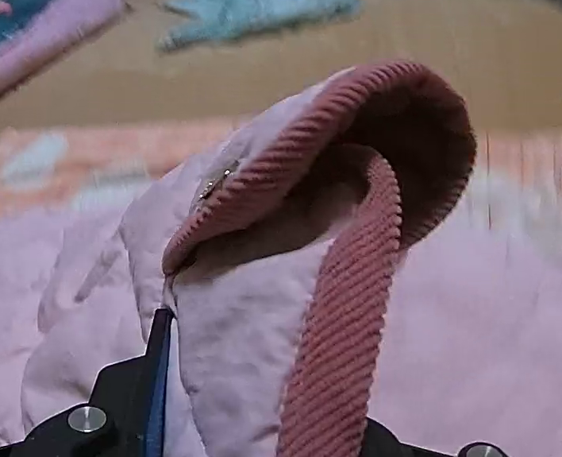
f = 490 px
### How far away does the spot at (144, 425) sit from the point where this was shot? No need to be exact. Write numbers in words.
Eighty-one millimetres

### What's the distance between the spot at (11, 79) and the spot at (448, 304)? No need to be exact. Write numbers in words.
Nine hundred seventy millimetres

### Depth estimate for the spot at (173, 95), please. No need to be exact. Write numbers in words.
Seven hundred sixty-eight millimetres

